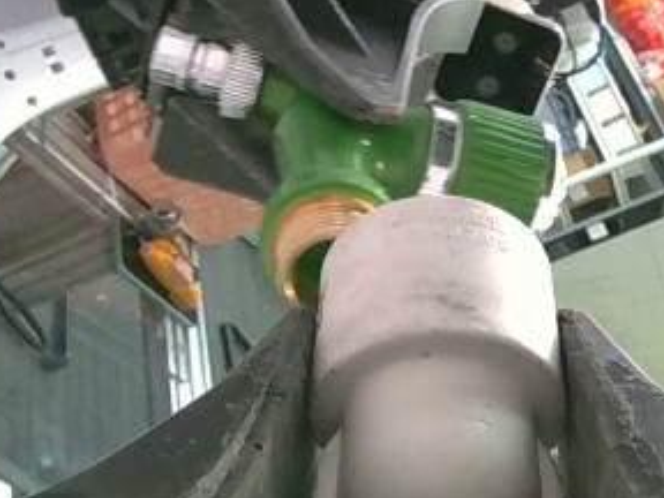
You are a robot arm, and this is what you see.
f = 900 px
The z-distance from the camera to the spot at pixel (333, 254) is 0.15 metres.
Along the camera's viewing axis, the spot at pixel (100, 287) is 0.89 metres out.
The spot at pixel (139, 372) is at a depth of 0.89 metres.
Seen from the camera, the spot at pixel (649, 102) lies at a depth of 4.29 metres.
